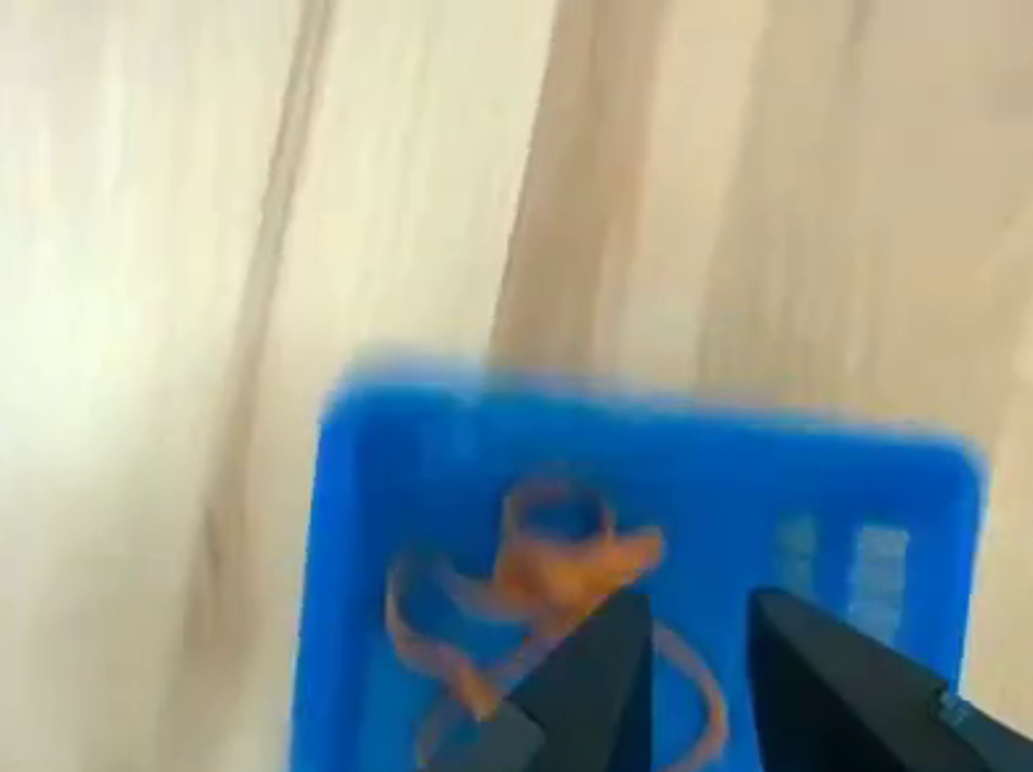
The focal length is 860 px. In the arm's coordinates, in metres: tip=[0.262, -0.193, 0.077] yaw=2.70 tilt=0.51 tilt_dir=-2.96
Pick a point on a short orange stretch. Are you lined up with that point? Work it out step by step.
Short orange stretch: at (551, 582)
Going straight down, the gripper lands at: (517, 560)
Error right in the picture: about 0.007 m
Error up in the picture: about -0.005 m
Picture right, in the arm's axes = (cos(yaw), sin(yaw)) = (cos(2.70), sin(2.70)) = (-0.904, 0.427)
Picture up, in the arm's axes = (-sin(yaw), cos(yaw)) = (-0.427, -0.904)
Move = error right * picture right + error up * picture up = 0.007 * (-0.904, 0.427) + (-0.005) * (-0.427, -0.904) = (-0.004, 0.008) m
Goal = tip + move = (0.262, -0.193) + (-0.004, 0.008) = (0.258, -0.185) m
Distance to move = sqrt((-0.004)^2 + 0.008^2) = 0.009 m
Lined up (within 0.02 m)? 0.009 < 0.02, so yes
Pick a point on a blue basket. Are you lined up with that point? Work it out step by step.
Blue basket: at (800, 505)
Going straight down, the gripper lands at: (517, 560)
Error right in the picture: about 0.058 m
Error up in the picture: about 0.010 m
Picture right, in the arm's axes = (cos(yaw), sin(yaw)) = (cos(2.70), sin(2.70)) = (-0.904, 0.427)
Picture up, in the arm's axes = (-sin(yaw), cos(yaw)) = (-0.427, -0.904)
Move = error right * picture right + error up * picture up = 0.058 * (-0.904, 0.427) + 0.010 * (-0.427, -0.904) = (-0.057, 0.016) m
Goal = tip + move = (0.262, -0.193) + (-0.057, 0.016) = (0.205, -0.177) m
Distance to move = sqrt((-0.057)^2 + 0.016^2) = 0.059 m
Lined up (within 0.02 m)? 0.059 >= 0.02, so no
